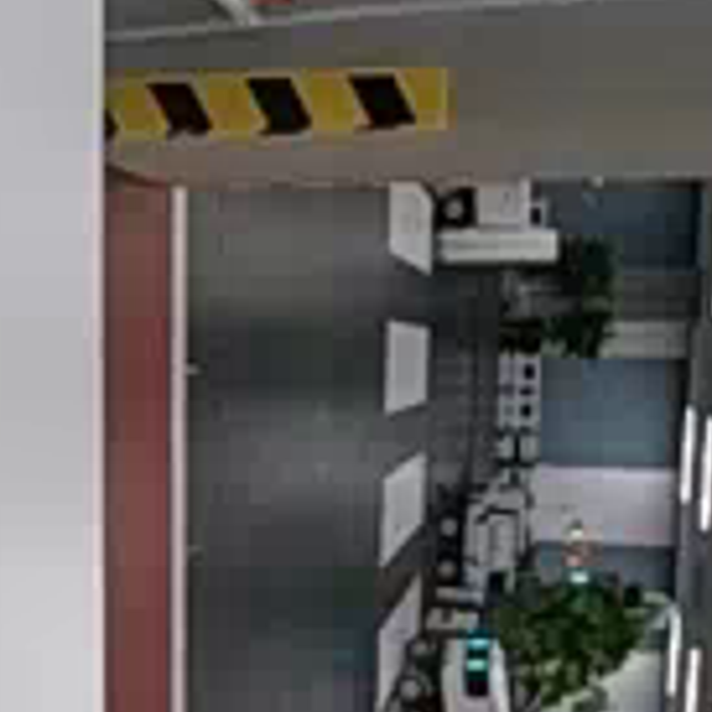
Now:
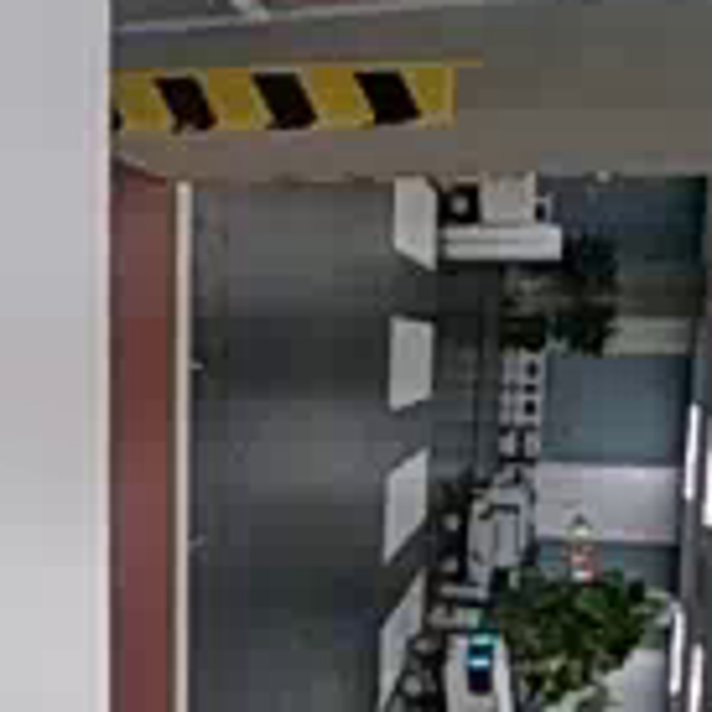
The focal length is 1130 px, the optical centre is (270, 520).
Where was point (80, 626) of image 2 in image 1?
[77, 627]
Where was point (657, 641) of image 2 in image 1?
[654, 644]
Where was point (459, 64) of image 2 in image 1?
[454, 69]
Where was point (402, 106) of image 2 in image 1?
[396, 111]
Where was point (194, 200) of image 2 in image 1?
[190, 204]
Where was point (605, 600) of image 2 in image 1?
[601, 603]
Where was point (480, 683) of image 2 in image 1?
[477, 686]
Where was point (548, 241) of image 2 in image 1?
[543, 245]
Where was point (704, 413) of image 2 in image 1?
[699, 415]
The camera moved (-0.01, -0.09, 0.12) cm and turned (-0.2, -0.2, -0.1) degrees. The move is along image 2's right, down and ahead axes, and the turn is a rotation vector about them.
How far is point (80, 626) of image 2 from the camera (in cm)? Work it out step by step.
Match in image 1: (77, 627)
Lens distortion: small
With the camera's turn undone = (77, 627) rotated by (0.2, 0.2, 0.1) degrees = (81, 623)
Shift in y = 623 - 626 = -3 px, too small to triangulate
Depth by eye ≈ 53.3 cm
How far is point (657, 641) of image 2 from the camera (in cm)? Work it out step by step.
Match in image 1: (654, 644)
Lens distortion: small
With the camera's turn undone = (654, 644) rotated by (0.2, 0.2, 0.1) degrees = (658, 641)
Shift in x = 658 - 657 = 1 px, too small to triangulate
Depth by eye ≈ 957.3 cm
